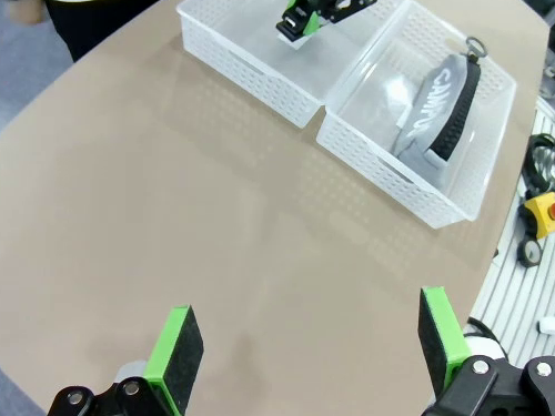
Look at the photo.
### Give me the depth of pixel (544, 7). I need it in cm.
201.8

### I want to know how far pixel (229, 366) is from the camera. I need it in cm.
38.4

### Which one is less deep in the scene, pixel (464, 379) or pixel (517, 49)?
pixel (464, 379)

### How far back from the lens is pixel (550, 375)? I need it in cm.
7.7

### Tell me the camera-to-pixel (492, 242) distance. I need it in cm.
51.1

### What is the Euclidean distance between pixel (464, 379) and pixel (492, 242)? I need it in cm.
50.0

